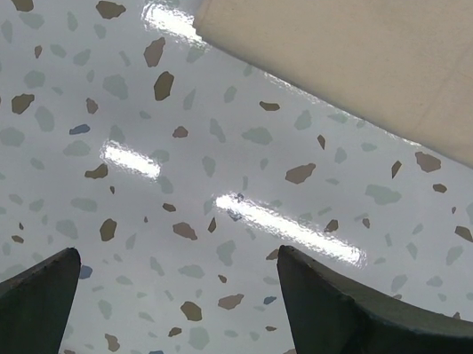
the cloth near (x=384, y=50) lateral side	right
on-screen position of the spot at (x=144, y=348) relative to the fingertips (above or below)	below
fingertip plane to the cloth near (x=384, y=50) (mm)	139
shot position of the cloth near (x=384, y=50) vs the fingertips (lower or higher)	higher
